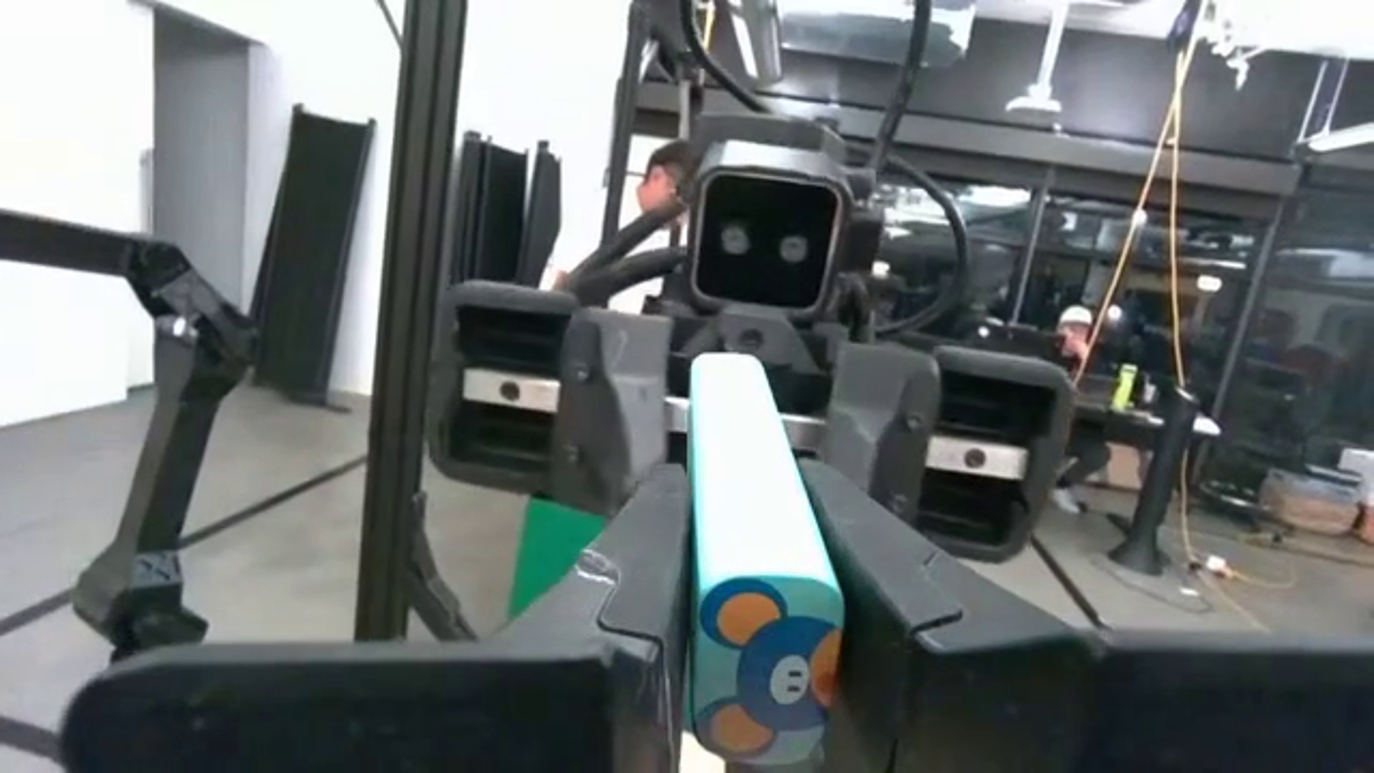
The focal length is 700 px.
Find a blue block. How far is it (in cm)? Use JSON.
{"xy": [769, 602], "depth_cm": 7.2}
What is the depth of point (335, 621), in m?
2.27
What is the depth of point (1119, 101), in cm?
437.4
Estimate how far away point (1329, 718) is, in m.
0.04
